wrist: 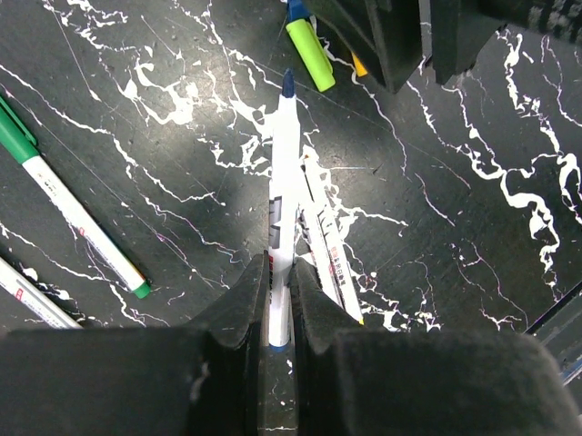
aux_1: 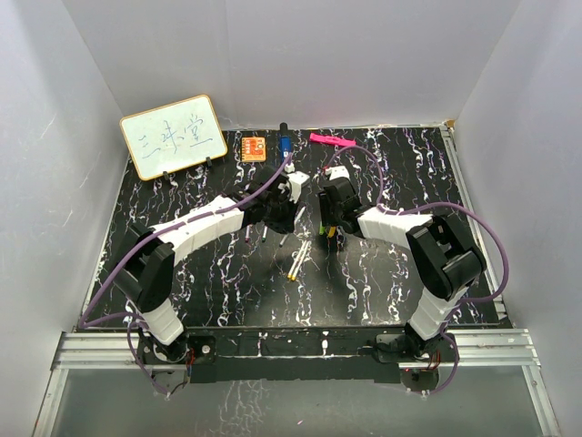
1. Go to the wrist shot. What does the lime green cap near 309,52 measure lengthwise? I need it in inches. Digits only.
1.6
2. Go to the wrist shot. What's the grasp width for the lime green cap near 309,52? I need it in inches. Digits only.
0.5
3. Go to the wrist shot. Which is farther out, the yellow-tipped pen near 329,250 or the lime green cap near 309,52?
yellow-tipped pen
